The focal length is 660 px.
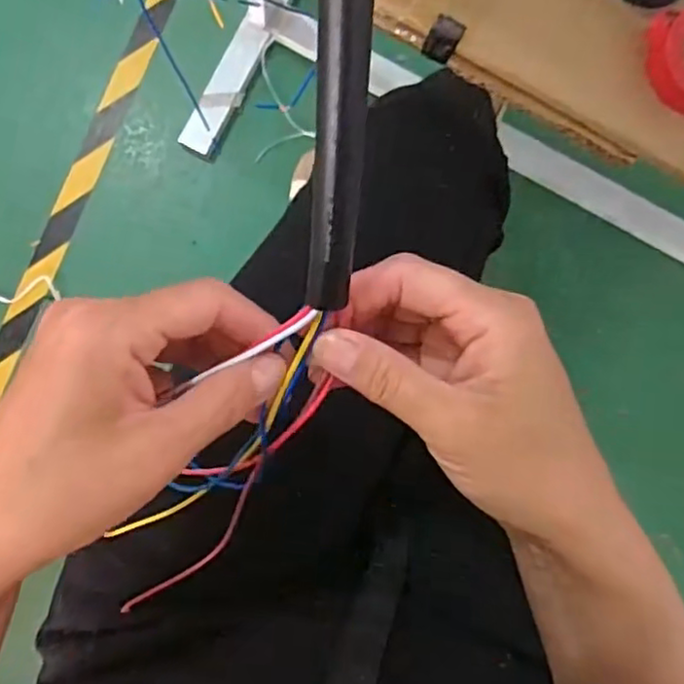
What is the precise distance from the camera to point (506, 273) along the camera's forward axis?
101.5 cm

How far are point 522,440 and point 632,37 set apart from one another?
265mm

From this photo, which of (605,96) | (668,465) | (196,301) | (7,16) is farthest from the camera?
(668,465)

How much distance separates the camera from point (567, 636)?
0.28 meters

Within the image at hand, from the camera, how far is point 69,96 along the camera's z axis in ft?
3.13

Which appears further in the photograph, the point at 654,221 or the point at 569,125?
the point at 654,221

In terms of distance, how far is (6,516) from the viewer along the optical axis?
0.20 metres

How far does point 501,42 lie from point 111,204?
2.431 ft

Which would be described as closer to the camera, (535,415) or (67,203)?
(535,415)

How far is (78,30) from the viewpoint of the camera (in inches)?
37.30

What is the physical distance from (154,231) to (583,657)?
0.84 meters

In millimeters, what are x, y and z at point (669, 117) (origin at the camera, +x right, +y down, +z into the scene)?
(182, -126, 368)

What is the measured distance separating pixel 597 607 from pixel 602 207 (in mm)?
836

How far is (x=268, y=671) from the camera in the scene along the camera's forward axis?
1.116 feet

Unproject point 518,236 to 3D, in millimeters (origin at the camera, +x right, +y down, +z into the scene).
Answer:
(263, -159, 992)

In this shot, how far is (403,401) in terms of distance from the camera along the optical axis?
0.766 feet

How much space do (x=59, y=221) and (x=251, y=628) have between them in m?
0.79

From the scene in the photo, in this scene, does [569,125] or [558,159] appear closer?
[569,125]

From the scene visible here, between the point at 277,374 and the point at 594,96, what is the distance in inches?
10.02

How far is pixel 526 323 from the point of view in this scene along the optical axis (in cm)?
23.1

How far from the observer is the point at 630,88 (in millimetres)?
370

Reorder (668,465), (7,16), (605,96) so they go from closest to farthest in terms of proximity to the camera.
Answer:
(605,96) < (7,16) < (668,465)

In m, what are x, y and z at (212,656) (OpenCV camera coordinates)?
(-0.067, 0.162, 0.350)
